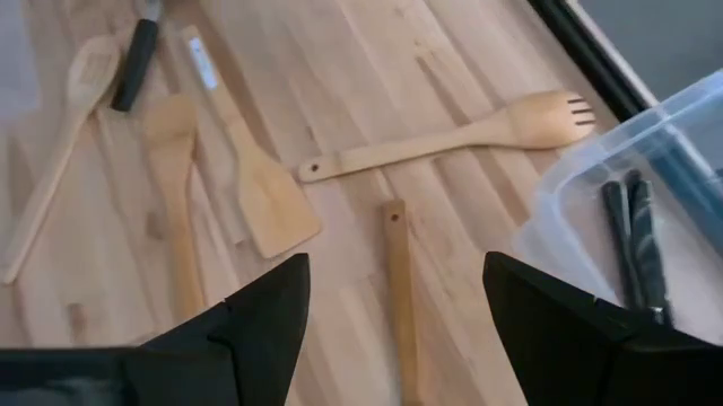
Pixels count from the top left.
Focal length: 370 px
[request] When passing the pale wooden handle near 395,210 over to the wooden utensil near 546,120, does the object travel leftward in the photo?
[reply] No
[request] Suppose the picture is reflected across a vertical line. Would the pale wooden handle near 395,210 then sit to the left or right of the wooden utensil near 546,120?
[reply] Right
